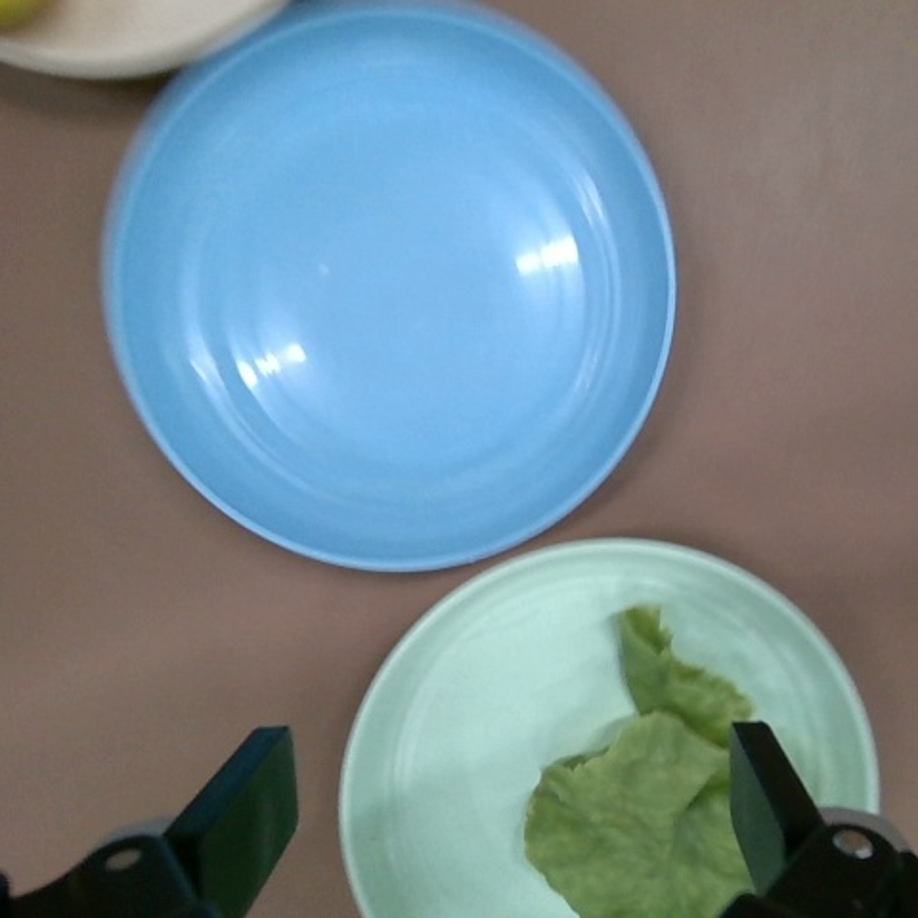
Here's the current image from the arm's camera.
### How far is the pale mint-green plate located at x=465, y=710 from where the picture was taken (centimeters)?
26.1 centimetres

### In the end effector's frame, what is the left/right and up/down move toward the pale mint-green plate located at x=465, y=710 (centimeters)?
2.3 centimetres left, 3.9 centimetres down

